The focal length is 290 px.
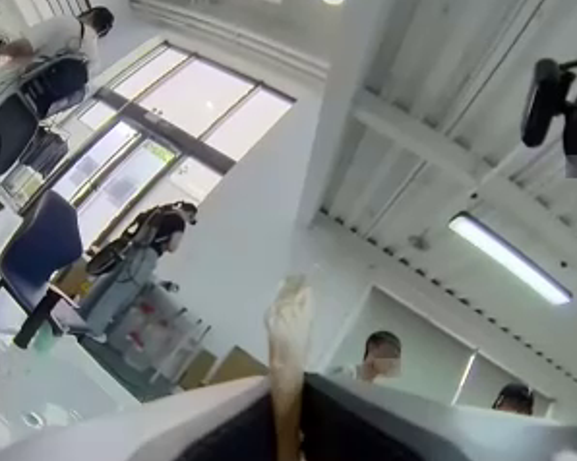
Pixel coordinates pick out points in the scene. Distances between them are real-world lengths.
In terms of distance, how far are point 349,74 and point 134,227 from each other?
2.11 m

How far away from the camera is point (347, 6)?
1.28 metres

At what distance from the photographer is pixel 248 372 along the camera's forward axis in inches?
114.42

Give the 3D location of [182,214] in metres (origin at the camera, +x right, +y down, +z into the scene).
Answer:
(-0.989, -0.157, 2.654)

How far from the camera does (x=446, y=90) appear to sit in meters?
1.58

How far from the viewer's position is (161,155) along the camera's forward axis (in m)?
4.19

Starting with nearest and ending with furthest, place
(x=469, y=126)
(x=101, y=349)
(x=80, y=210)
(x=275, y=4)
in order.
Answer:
(x=469, y=126) → (x=101, y=349) → (x=80, y=210) → (x=275, y=4)

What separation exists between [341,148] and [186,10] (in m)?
4.69

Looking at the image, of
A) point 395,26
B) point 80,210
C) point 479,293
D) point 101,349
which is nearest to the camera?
point 395,26

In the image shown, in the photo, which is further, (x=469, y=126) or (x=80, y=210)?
(x=80, y=210)

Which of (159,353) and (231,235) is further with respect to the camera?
(231,235)

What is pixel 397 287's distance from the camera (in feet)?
11.28

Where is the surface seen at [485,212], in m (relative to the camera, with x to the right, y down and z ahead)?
(1.565, -0.150, 2.087)

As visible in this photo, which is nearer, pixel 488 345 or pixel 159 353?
pixel 159 353

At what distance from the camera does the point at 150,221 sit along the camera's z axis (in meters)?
2.41

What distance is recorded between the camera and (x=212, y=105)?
4629 millimetres

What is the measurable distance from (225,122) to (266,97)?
0.87 meters

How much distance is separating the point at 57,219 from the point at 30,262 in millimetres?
226

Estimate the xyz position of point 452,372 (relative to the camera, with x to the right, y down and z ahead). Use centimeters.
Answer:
(204.4, 177.3, 316.9)

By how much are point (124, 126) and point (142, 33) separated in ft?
7.51

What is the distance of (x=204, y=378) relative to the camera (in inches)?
112.88

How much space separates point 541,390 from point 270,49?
6.73 m

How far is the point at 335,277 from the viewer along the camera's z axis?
3439mm
